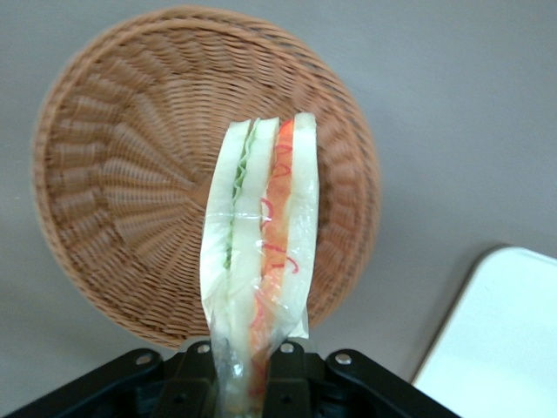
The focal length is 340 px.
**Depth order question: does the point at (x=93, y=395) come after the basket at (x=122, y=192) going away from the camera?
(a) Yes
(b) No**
b

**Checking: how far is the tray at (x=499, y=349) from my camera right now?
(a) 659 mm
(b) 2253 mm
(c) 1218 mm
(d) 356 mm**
d

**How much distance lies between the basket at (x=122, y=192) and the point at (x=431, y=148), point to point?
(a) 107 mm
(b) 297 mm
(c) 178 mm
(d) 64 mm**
b

